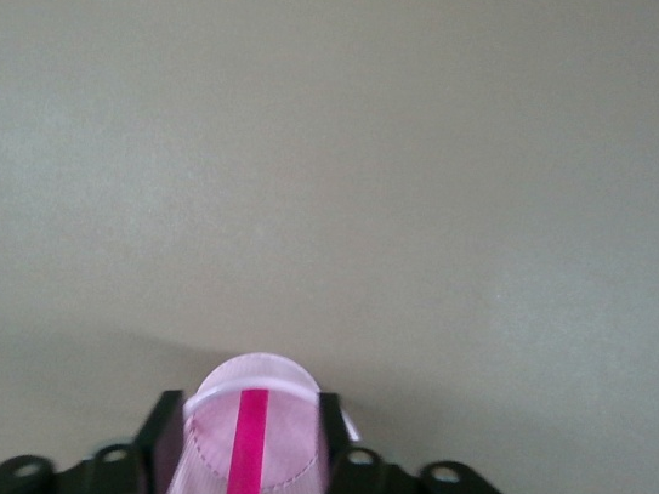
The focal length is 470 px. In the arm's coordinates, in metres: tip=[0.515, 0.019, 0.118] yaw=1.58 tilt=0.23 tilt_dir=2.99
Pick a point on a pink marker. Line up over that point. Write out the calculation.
Pink marker: at (244, 484)
Spot straight below the gripper: (253, 409)
Offset right in the image ~ -0.003 m
Offset up in the image ~ -0.026 m
Image right, in the arm's axes = (cos(yaw), sin(yaw)) = (cos(1.58), sin(1.58)) = (-0.009, 1.000)
Image up, in the arm's axes = (-sin(yaw), cos(yaw)) = (-1.000, -0.009)
Move = offset right * image right + offset up * image up = -0.003 * (-0.009, 1.000) + (-0.026) * (-1.000, -0.009) = (0.026, -0.003) m
Goal = tip + move = (0.515, 0.019) + (0.026, -0.003) = (0.541, 0.016) m
Length of the move = sqrt(0.026**2 + (-0.003)**2) = 0.026 m
Lined up before the move (within 0.02 m)? 0.026 >= 0.02, so no
